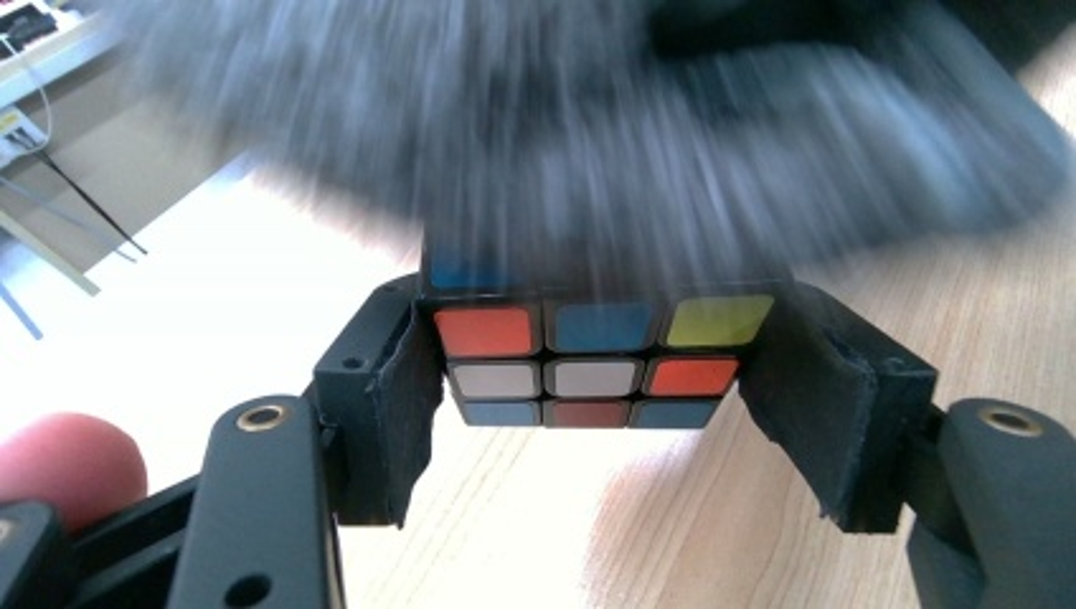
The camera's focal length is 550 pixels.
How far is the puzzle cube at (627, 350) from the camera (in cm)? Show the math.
Real size ≈ 5.3 cm
Edges: (436, 332), (740, 361)
Size in pixels = sqrt((740 - 436)^2 + (361 - 332)^2) = 305 px
Distance = focal length * real size / size in pixels = 550 * 5.3 / 305 = 9.6 cm
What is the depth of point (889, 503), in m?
0.074
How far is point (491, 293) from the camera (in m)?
0.089
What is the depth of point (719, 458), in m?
0.174
